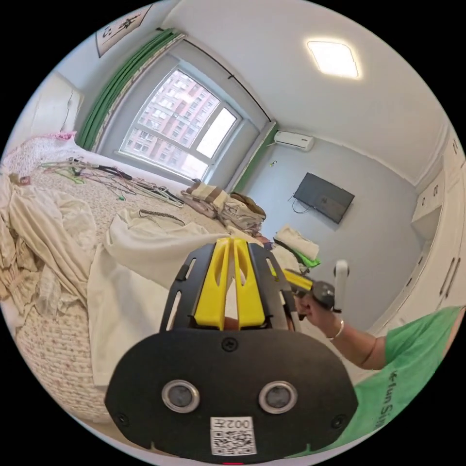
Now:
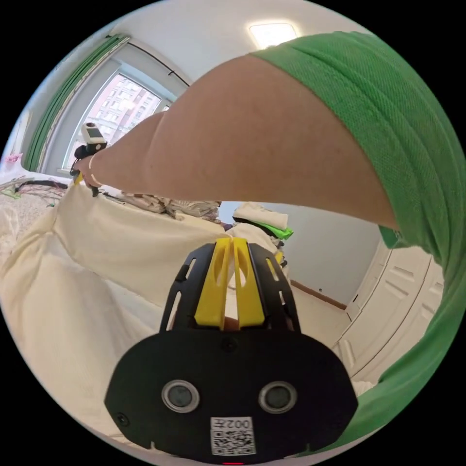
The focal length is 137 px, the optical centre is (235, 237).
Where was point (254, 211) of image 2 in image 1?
[292, 238]
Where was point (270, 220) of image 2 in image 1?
[303, 249]
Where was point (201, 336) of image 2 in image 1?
on the gripper
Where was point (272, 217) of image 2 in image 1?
[305, 247]
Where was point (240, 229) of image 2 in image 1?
[277, 252]
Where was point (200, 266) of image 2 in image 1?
on the gripper
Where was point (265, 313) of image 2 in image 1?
on the gripper
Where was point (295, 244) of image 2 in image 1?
[323, 267]
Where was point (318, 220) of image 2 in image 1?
[350, 249]
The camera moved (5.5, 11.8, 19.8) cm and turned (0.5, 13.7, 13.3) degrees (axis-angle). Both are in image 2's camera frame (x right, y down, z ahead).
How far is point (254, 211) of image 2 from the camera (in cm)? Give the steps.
In image 1: (292, 238)
Lens distortion: small
With the camera's turn undone = (292, 238) rotated by (-0.5, -13.7, -13.3) degrees = (256, 230)
Disparity in y = 230 - 211 = 19 px
Pixels from centre = 230 - 237 = -7 px
Depth = (focal length * move down - pixels from centre * move ahead) / disparity = (137 * 11.8 - (-7) * 19.8) / 19 = (1616.6 - (-138.6)) / 19 = 1755.2 / 19 = 92.4 cm
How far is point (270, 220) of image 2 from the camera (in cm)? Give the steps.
In image 1: (303, 249)
Lens distortion: small
With the camera's turn undone = (303, 249) rotated by (-0.5, -13.7, -13.3) degrees = (267, 238)
Disparity in y = 238 - 220 = 18 px
Pixels from centre = 238 - 237 = 1 px
Depth = (focal length * move down - pixels from centre * move ahead) / disparity = (137 * 11.8 - 1 * 19.8) / 18 = (1616.6 - 19.8) / 18 = 1596.8 / 18 = 88.7 cm
